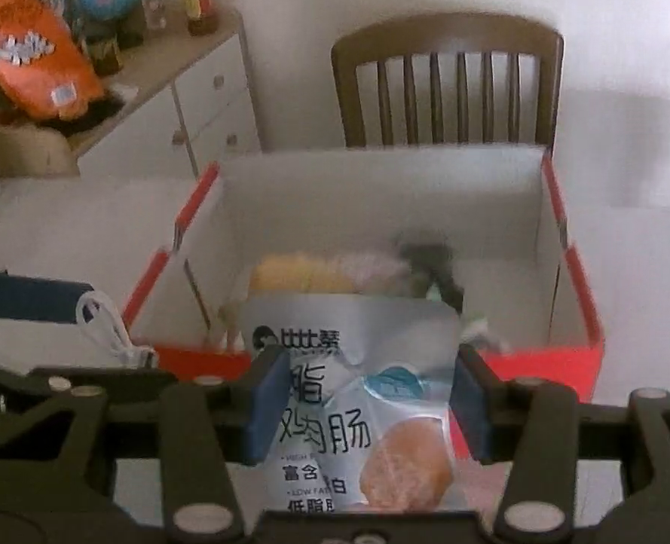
Query: Tell me the distance from the camera to the point at (136, 98). Answer in cm. Round it.
Result: 87 cm.
Query: Could you tell me how far apart the point at (622, 274) and the point at (535, 442) really are in cm? Round it.
Result: 43 cm.
Query: 200 cm — is the point at (580, 123) closer than that to the camera? (yes/no)
Result: Yes.
Query: How far apart, point to point, are the point at (580, 123) and the point at (202, 415) in cm? Round it.
Result: 121 cm.
Query: Give an estimate of the distance between the point at (650, 14) and the point at (136, 98). Answer in cm. Round it.
Result: 99 cm.
